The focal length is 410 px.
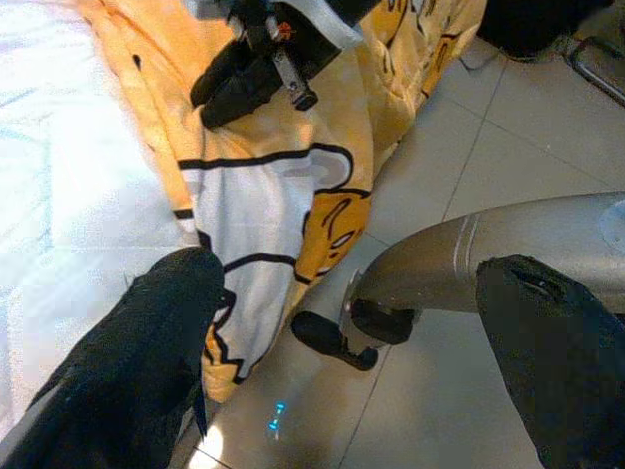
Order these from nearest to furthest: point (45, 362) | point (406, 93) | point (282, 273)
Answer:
point (45, 362) → point (282, 273) → point (406, 93)

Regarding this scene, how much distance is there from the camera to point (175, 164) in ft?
0.805

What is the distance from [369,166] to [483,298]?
0.292 m

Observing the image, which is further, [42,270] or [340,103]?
[340,103]

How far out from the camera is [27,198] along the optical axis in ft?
0.701

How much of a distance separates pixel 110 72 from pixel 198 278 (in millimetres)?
225

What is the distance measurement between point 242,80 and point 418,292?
0.858 feet

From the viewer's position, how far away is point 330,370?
0.760 meters

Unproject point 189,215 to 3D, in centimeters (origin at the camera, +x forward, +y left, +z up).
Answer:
(24.4, 7.4, 1.1)

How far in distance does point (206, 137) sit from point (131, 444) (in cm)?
22.3

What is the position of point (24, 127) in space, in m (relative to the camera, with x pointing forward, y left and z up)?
(0.229, 0.162, 0.060)

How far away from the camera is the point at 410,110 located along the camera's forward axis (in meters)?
0.431

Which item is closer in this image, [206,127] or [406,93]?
[206,127]

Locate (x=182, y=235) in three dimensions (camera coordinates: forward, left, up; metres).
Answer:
(0.240, 0.077, -0.001)

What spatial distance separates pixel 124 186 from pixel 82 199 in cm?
2.3

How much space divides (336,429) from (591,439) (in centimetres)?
73.9

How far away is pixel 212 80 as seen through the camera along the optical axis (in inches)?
9.42

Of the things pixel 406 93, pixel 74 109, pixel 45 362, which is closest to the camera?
pixel 45 362

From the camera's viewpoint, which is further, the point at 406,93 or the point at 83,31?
the point at 406,93

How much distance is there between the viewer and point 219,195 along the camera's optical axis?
25.6cm

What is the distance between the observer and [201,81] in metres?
0.246

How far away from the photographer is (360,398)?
752mm

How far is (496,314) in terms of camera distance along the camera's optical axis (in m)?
0.092
